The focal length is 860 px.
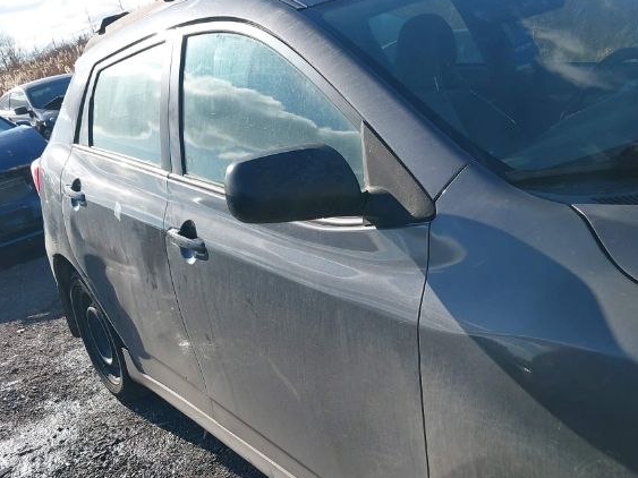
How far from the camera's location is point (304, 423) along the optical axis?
253 cm

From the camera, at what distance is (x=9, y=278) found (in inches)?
315

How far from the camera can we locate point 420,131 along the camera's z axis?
2.13m

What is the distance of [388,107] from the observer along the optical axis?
221 centimetres

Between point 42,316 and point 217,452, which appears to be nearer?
point 217,452

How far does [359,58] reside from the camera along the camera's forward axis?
236 centimetres

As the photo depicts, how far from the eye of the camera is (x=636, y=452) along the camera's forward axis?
155 centimetres

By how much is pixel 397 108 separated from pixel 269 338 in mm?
800

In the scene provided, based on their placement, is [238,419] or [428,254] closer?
[428,254]

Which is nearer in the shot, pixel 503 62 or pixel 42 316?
pixel 503 62

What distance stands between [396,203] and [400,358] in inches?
14.9

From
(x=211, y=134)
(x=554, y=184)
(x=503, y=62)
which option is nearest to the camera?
(x=554, y=184)

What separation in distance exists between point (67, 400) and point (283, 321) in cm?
285

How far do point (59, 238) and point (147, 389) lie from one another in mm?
887

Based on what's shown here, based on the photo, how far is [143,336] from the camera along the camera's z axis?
361 centimetres

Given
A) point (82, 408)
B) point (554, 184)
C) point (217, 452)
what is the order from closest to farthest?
1. point (554, 184)
2. point (217, 452)
3. point (82, 408)

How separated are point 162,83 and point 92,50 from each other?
3.40ft

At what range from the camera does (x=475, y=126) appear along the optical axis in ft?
7.14

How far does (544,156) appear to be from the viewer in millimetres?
2092

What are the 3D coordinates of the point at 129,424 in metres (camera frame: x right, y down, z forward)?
(-0.98, 0.96, 4.40)

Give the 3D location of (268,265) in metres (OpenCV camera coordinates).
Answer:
(-0.15, 0.08, 2.52)

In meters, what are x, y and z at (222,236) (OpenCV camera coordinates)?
(-0.31, -0.01, 2.76)

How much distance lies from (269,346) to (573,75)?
1158mm
